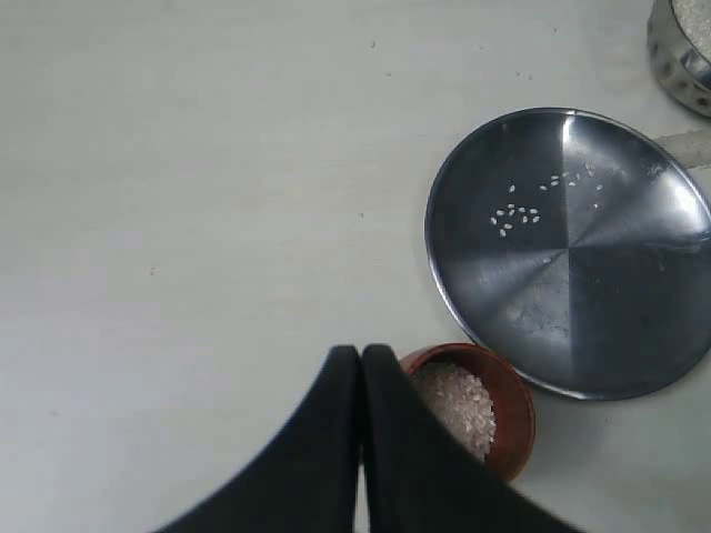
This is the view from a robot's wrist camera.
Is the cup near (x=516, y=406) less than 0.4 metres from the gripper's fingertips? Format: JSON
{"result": true}
